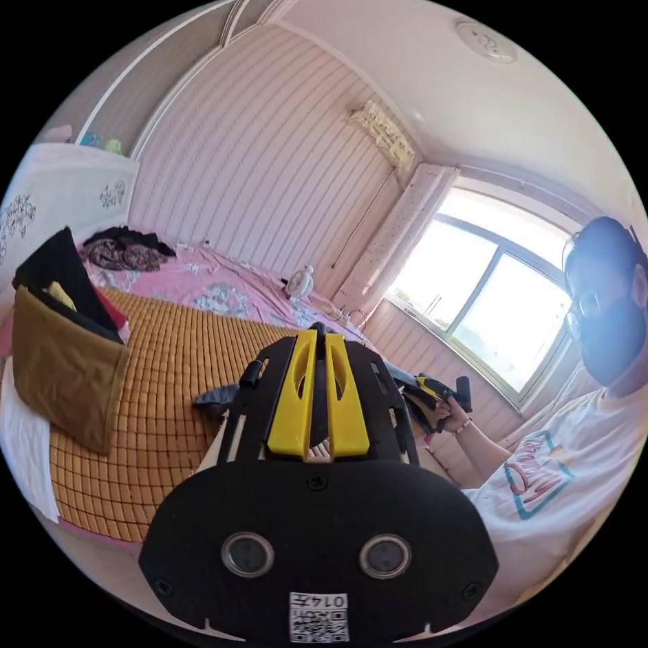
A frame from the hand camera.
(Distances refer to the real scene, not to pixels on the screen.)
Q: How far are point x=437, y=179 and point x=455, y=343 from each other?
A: Around 2.17 m
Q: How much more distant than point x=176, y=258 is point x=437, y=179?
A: Around 0.81 m
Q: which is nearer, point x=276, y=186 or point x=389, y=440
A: Point x=389, y=440
